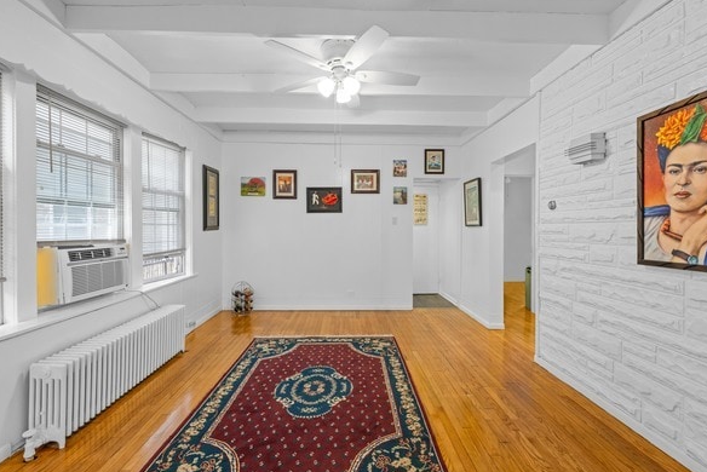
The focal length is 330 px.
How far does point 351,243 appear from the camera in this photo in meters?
5.31

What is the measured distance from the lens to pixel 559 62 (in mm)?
2898

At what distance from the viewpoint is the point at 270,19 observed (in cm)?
227

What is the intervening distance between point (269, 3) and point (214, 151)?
10.4 feet

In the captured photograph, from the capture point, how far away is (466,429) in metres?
2.23

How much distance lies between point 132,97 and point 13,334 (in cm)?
220

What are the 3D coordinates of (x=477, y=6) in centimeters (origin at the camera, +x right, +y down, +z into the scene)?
(86, -159, 226)

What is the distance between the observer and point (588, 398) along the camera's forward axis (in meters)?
2.60

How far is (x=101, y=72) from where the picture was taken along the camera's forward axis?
267 cm

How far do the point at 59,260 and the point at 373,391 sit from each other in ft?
8.26

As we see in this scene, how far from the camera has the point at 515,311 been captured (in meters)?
5.34

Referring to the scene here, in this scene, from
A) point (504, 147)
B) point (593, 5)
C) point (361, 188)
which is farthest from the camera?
point (361, 188)

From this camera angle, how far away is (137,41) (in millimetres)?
2743

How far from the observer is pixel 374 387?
276cm

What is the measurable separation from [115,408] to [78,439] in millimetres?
352

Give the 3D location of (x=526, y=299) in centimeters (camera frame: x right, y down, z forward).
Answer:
(288, 105, 552)

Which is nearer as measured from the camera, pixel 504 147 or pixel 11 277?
pixel 11 277

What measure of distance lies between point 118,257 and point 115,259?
0.03 m

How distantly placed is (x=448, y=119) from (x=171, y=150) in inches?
139

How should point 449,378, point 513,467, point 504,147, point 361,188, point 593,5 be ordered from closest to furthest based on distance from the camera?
point 513,467 → point 593,5 → point 449,378 → point 504,147 → point 361,188

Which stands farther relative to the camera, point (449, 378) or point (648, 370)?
point (449, 378)

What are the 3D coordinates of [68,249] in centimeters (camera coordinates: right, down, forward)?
(-208, 10, 241)

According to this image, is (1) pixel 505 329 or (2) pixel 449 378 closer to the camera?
(2) pixel 449 378
